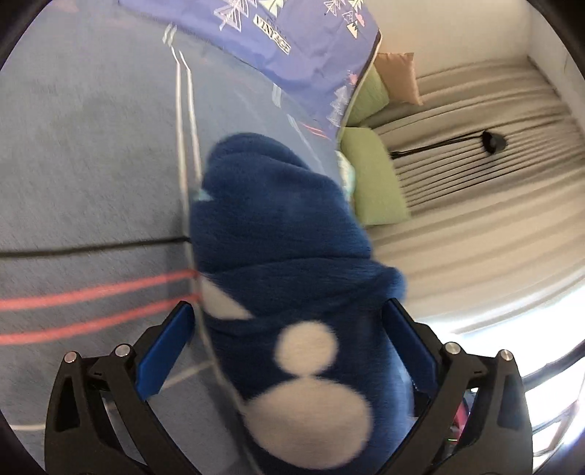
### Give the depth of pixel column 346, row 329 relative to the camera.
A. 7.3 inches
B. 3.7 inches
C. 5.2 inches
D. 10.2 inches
B

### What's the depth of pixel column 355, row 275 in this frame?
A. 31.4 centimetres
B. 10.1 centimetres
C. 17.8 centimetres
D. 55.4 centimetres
B

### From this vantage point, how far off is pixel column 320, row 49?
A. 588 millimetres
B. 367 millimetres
A

